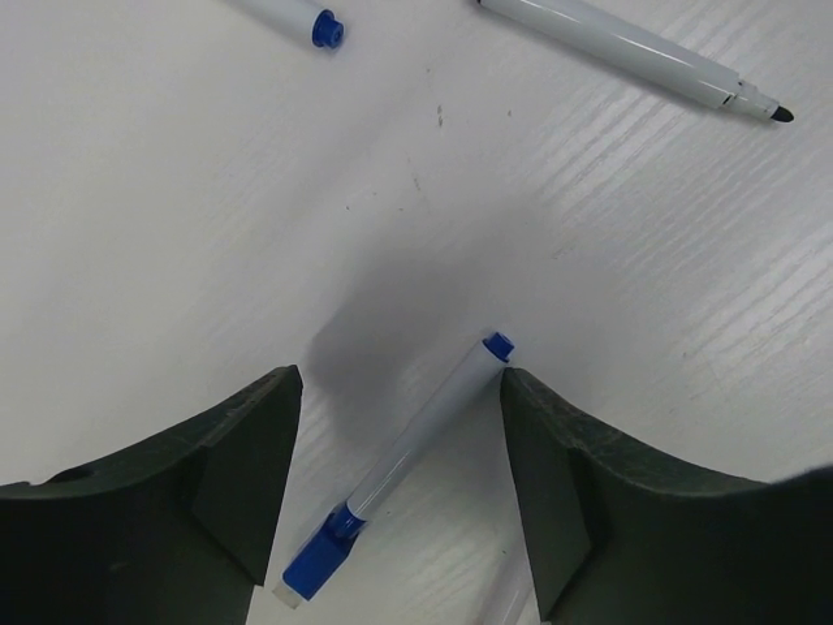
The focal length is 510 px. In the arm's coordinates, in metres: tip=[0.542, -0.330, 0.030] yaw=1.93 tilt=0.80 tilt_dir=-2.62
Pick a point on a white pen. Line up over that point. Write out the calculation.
White pen: pixel (423, 436)
Where the gripper would land: (403, 371)
Offset right in the image ≈ 0.007 m
Offset up in the image ≈ -0.020 m
Image right, in the arm's axes = (cos(yaw), sin(yaw)) = (cos(1.93), sin(1.93)) = (-0.352, 0.936)
Image up, in the arm's axes = (-sin(yaw), cos(yaw)) = (-0.936, -0.352)
Move = offset right × image right + offset up × image up = 0.007 × (-0.352, 0.936) + (-0.020) × (-0.936, -0.352) = (0.016, 0.014) m
Target = tip + move = (0.542, -0.330) + (0.016, 0.014) = (0.558, -0.316) m
Distance to move = √(0.016² + 0.014²) = 0.021 m
Lined up to begin with (within 0.02 m)? 0.021 ≥ 0.02, so no
